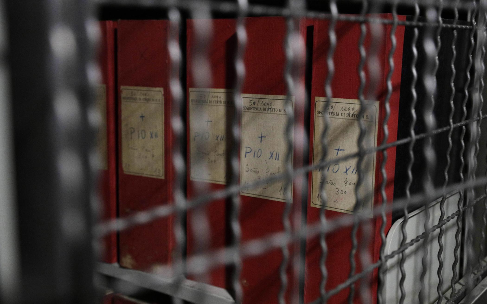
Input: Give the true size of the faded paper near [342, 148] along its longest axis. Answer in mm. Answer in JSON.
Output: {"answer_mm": 138}
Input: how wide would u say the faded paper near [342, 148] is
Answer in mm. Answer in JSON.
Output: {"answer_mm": 75}
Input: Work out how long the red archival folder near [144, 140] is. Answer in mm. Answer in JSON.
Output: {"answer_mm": 351}
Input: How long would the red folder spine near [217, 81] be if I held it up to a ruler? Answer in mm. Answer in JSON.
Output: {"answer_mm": 351}
